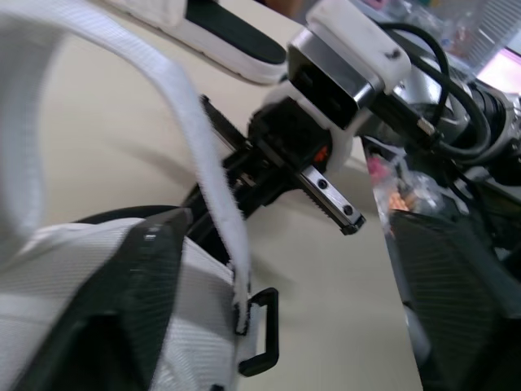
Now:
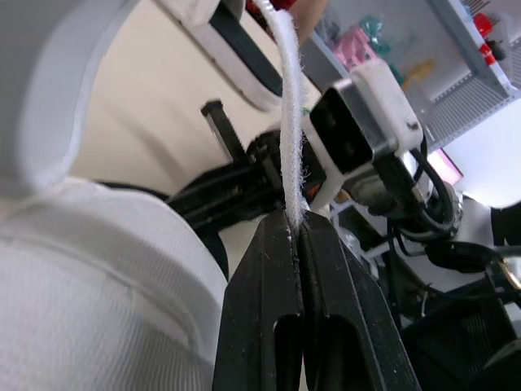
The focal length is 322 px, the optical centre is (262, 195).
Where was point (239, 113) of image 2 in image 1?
[240, 97]
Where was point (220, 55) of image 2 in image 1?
[207, 46]
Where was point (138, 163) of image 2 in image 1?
[144, 183]
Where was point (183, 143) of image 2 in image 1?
[187, 148]
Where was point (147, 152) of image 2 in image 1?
[151, 169]
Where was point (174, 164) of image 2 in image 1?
[181, 172]
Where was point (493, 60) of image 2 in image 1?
out of view
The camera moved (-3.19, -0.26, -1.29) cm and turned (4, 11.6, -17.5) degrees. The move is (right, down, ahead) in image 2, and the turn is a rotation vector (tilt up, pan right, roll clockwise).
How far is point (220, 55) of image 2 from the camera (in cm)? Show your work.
In image 1: (207, 46)
Lens distortion: small
With the camera's turn undone = (207, 46) rotated by (-4, -11.6, 17.5) degrees = (186, 47)
Disparity in x = 186 - 220 = -34 px
Pixels from centre = 186 - 262 = -76 px
Depth = (focal length * move right - pixels from centre * move ahead) / disparity = (322 * (-3.19) - (-76) * (-1.29)) / (-34) = (-1027.18 - 98.04) / (-34) = -1125.22 / (-34) = 33.1 cm
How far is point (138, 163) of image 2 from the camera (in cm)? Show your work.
In image 1: (144, 183)
Lens distortion: small
With the camera's turn undone = (144, 183) rotated by (-4, -11.6, 17.5) degrees = (72, 156)
Disparity in x = 72 - 138 = -66 px
Pixels from centre = 72 - 262 = -190 px
Depth = (focal length * move right - pixels from centre * move ahead) / disparity = (322 * (-3.19) - (-190) * (-1.29)) / (-66) = (-1027.18 - 245.1) / (-66) = -1272.28 / (-66) = 19.3 cm
